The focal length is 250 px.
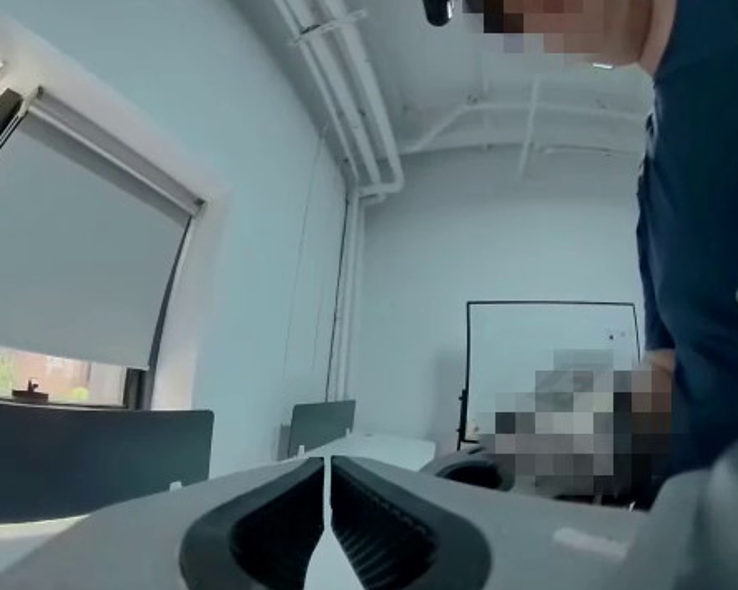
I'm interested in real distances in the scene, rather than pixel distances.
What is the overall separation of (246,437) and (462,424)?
4.033 ft

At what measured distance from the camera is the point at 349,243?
6.447 ft

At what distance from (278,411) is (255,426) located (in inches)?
6.88

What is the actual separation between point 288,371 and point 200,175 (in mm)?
932

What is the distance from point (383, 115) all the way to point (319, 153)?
503 mm

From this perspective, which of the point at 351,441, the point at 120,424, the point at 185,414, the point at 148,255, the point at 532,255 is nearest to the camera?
the point at 120,424

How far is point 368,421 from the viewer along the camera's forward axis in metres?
1.718

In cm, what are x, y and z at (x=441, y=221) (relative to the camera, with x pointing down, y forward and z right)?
(-64.8, 221.0, 63.6)

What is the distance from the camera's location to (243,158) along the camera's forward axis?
3.039 ft

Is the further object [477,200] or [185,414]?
[477,200]

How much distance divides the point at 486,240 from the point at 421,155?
3.909 feet

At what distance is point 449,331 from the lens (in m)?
1.857

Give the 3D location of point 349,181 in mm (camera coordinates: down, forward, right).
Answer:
(-984, 2133, -148)

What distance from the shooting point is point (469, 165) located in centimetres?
239.9

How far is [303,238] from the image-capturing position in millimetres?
1380

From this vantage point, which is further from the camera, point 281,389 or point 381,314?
point 381,314

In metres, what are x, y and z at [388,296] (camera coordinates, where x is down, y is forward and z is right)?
(0.011, 2.048, 0.155)

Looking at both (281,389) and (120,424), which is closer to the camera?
(120,424)

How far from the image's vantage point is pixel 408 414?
5.545ft

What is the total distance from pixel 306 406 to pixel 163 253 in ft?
2.885

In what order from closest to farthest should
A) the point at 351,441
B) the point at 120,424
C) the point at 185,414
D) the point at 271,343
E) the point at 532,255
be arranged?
the point at 120,424
the point at 185,414
the point at 271,343
the point at 351,441
the point at 532,255

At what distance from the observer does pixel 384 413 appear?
1.722 meters

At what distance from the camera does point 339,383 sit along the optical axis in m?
1.589
